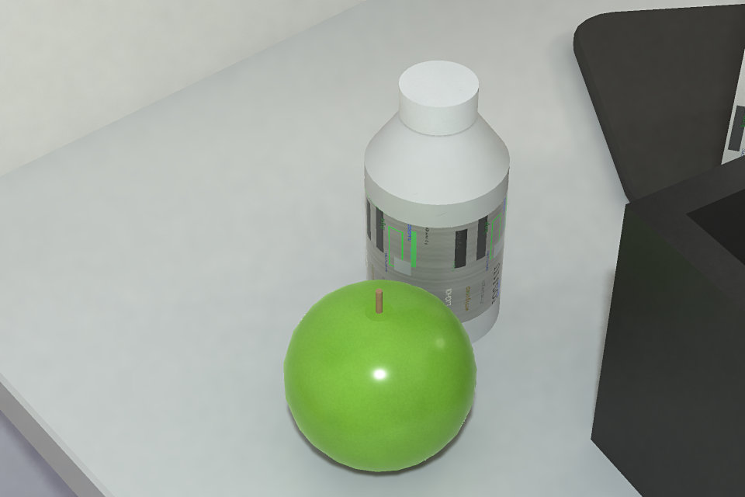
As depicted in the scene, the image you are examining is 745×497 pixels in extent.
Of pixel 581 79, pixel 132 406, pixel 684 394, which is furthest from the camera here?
pixel 581 79

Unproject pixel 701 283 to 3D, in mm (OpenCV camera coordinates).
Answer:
(103, 11, 427)

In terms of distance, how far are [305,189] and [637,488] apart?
0.728ft

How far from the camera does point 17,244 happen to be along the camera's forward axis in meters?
0.619

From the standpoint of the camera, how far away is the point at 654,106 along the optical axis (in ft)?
2.210

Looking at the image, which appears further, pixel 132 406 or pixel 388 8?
pixel 388 8

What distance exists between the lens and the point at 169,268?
606 mm

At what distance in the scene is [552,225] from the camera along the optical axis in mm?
624

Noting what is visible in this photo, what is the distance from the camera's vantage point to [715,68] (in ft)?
2.287

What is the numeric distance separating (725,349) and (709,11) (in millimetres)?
355

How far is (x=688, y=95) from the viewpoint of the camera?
0.680 metres

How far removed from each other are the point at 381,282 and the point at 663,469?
0.123 metres

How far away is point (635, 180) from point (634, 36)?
12.0cm

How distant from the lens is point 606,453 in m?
0.523

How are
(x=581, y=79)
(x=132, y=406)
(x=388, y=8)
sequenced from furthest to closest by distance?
(x=388, y=8) > (x=581, y=79) > (x=132, y=406)

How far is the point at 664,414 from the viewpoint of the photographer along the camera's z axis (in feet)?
1.557

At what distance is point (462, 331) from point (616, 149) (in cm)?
18.7

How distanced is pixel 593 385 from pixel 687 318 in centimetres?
11.6

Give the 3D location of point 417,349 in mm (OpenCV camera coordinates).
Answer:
(16, 36, 481)

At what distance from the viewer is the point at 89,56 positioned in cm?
65.5

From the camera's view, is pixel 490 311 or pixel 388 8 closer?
pixel 490 311

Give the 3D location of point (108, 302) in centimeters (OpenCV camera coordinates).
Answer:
(-11.4, 2.3, 59.0)

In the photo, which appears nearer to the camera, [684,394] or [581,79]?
[684,394]
